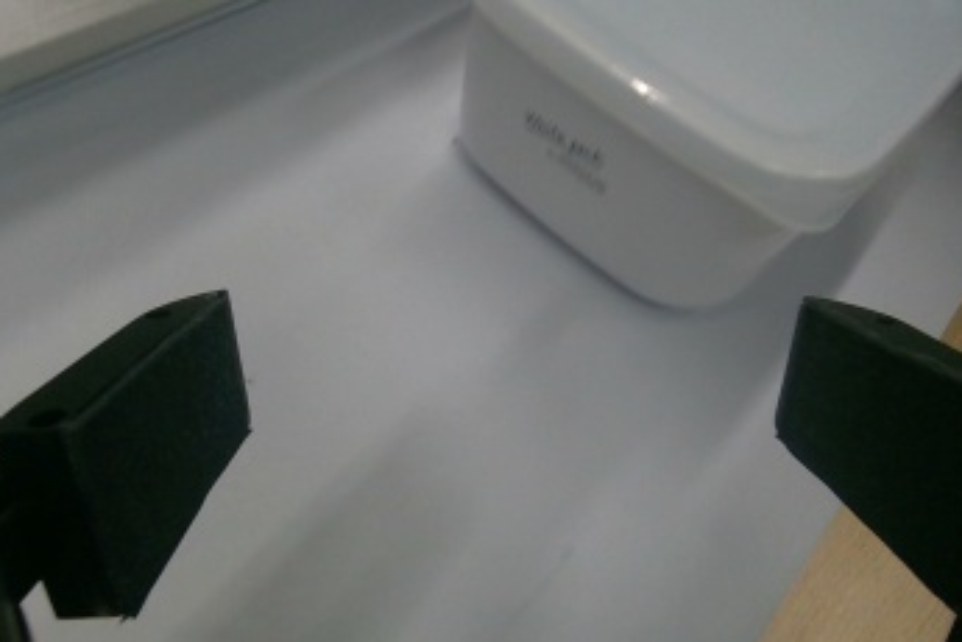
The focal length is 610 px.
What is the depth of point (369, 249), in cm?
17.6
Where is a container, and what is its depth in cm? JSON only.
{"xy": [687, 127], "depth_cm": 12.9}
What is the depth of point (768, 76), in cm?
13.7
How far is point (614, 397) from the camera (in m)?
0.165
